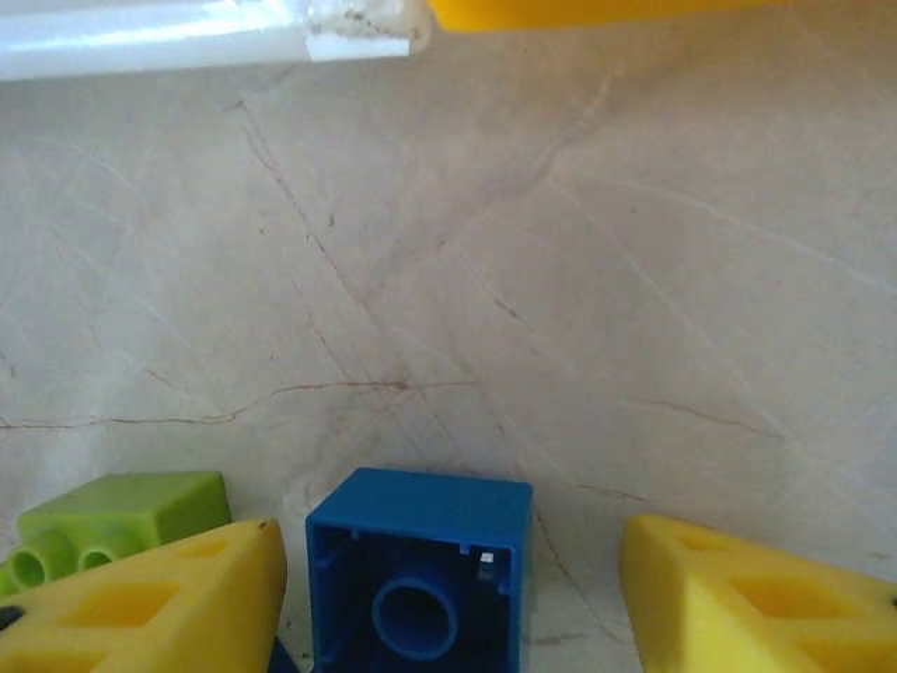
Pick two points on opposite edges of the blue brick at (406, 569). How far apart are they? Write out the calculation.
Real span: about 3.2 cm
Endpoints: (309, 569), (526, 569)
Span in pixels = 526 - 309 = 217 px
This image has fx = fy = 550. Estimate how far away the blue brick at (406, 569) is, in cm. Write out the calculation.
Depth = focal length * real span / span in pixels = 550 * 3.2 / 217 = 8.1 cm
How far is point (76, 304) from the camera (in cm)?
11.4
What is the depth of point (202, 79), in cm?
9.9
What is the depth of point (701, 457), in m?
0.088
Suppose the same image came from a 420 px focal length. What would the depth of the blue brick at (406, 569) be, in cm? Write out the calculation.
Depth = focal length * real span / span in pixels = 420 * 3.2 / 217 = 6.2 cm
